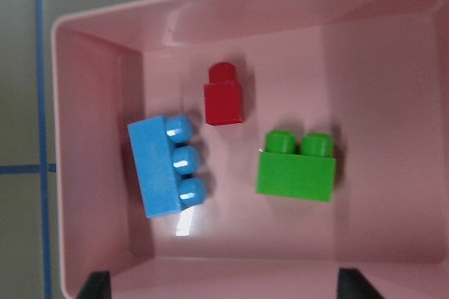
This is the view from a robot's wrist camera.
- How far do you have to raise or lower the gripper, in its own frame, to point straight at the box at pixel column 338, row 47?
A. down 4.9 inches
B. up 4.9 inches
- B.
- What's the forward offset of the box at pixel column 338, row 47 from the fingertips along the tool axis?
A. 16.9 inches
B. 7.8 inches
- B.
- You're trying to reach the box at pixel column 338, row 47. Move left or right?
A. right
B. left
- A.
